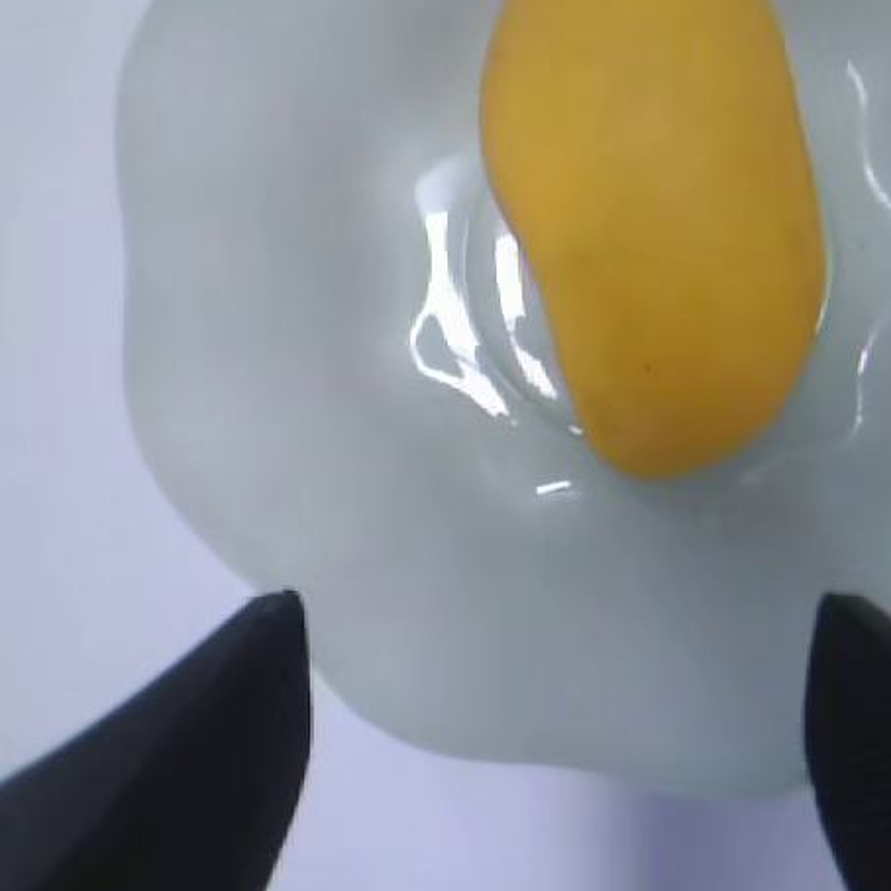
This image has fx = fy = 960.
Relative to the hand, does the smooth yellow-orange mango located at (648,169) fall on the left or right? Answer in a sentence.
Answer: Measured against the claw, the smooth yellow-orange mango located at (648,169) lies right.
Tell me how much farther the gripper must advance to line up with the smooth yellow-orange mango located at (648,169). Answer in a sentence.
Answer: The approach depth from the fingertips to the smooth yellow-orange mango located at (648,169) is about 90 millimeters.
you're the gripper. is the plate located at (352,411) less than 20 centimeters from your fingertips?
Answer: Yes.
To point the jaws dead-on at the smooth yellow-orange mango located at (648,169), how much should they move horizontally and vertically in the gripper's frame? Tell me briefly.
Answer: Go 19 millimeters right and 52 millimeters up.
